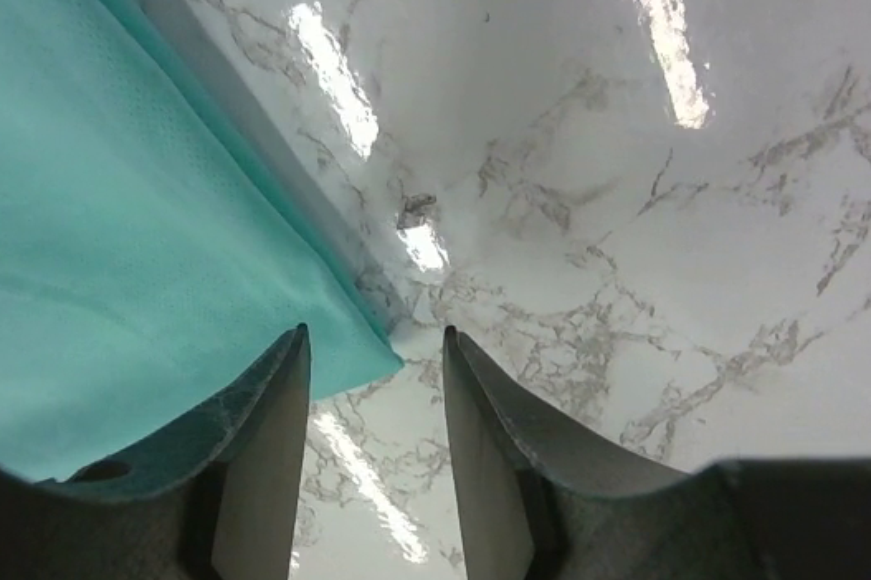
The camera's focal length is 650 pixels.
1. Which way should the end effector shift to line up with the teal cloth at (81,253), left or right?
Left!
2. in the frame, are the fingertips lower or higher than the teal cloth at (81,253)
The fingertips are lower in the frame.
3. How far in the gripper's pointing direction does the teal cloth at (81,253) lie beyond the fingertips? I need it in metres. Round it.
0.03 metres from the fingertips.
